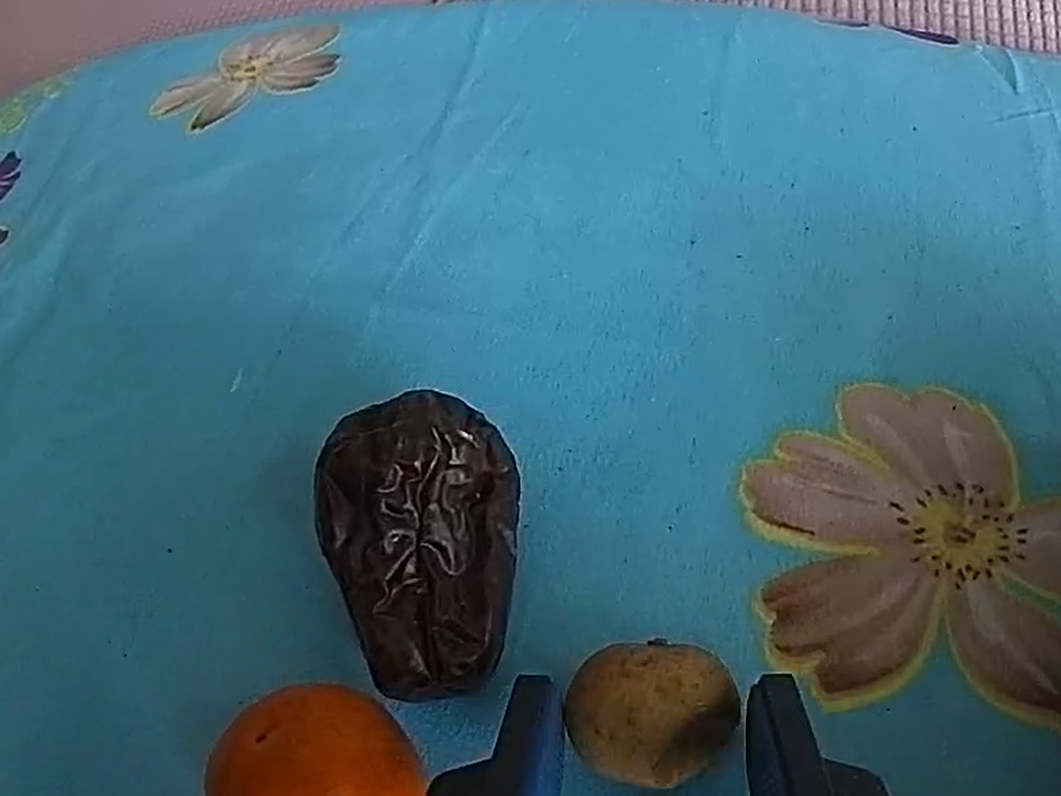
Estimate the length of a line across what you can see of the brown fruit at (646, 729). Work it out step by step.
Real span ≈ 2.3 cm
Endpoints: (636, 786), (664, 641)
Apparent span = sqrt((664 - 636)^2 + (786 - 641)^2) = 148 px
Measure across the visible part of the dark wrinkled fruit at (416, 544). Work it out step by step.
Real span ≈ 3.4 cm
Endpoints: (319, 544), (515, 544)
Apparent span = 515 - 319 = 196 px
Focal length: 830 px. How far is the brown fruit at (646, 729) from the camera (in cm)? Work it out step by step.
Distance = focal length * real span / apparent span = 830 * 2.3 / 148 = 12.9 cm
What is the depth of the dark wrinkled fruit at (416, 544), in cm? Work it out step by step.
Distance = focal length * real span / apparent span = 830 * 3.4 / 196 = 14.4 cm
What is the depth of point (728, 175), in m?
0.21
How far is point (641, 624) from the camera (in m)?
0.14
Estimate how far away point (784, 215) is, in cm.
20.1
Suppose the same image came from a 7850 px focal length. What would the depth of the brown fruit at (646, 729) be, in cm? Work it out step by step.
Distance = focal length * real span / apparent span = 7850 * 2.3 / 148 = 122.0 cm
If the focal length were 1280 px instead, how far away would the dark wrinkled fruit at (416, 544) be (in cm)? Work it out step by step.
Distance = focal length * real span / apparent span = 1280 * 3.4 / 196 = 22.2 cm
